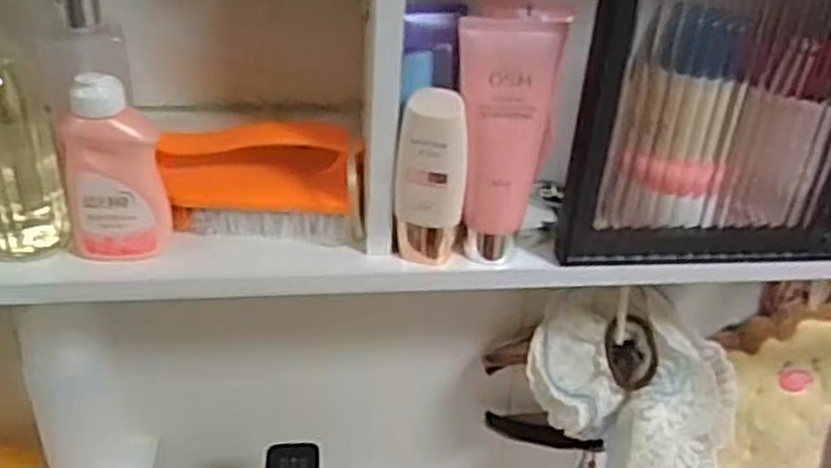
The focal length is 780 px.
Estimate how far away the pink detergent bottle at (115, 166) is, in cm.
44.6
